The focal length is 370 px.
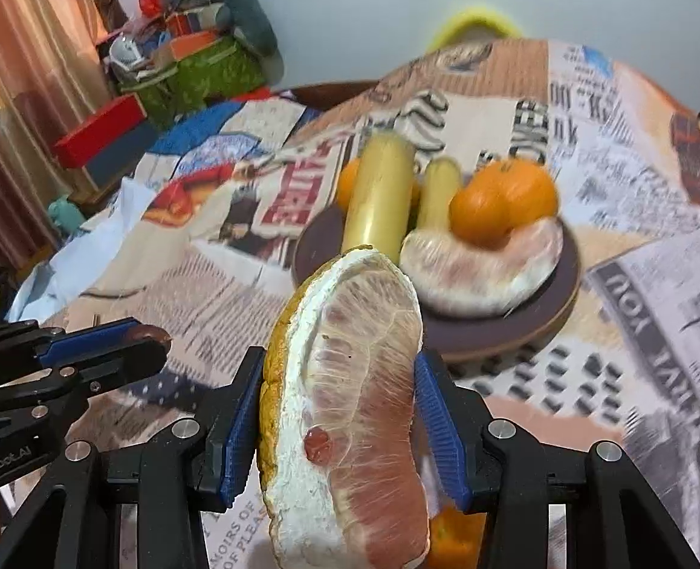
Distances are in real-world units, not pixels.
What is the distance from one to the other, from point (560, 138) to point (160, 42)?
1629 mm

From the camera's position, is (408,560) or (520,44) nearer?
(408,560)

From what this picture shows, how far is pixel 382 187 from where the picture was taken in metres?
0.210

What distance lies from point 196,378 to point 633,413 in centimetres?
25.2

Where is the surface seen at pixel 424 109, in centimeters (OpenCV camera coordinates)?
(9.0, -20.6, 40.3)

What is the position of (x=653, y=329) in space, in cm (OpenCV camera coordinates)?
(18.4, 3.0, 17.1)

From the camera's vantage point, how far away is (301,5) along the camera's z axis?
122.1 cm

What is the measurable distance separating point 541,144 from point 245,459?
387 mm

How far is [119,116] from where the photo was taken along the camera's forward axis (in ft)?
2.782

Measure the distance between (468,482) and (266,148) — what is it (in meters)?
0.892

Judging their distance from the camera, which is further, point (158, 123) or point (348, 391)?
point (158, 123)

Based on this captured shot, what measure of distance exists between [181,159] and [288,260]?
72.6 centimetres

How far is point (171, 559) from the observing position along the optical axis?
0.043 m

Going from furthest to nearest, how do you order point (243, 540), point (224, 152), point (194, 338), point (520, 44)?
point (224, 152)
point (520, 44)
point (194, 338)
point (243, 540)

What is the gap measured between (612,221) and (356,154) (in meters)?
0.250

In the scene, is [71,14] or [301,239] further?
[71,14]

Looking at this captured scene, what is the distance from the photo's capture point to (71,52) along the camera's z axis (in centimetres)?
106.5

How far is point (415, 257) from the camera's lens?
0.203 meters

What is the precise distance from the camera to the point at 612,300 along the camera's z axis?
0.191 meters

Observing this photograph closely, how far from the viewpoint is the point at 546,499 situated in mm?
56

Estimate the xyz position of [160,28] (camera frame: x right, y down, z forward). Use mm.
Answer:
(-863, -1160, 1250)

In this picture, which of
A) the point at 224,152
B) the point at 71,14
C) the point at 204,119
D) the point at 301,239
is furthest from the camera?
the point at 71,14

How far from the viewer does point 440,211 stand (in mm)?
234
